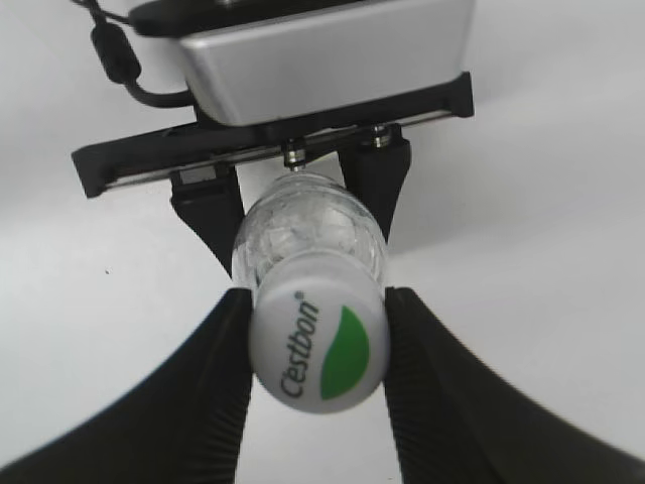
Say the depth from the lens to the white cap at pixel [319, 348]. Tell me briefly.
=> Looks like 0.098 metres.
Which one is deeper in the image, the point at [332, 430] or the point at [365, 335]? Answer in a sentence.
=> I'd go with the point at [332, 430].
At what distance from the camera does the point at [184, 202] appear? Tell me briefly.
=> Looks like 0.177 metres.
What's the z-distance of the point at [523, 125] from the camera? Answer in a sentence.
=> I'd say 0.278 metres.
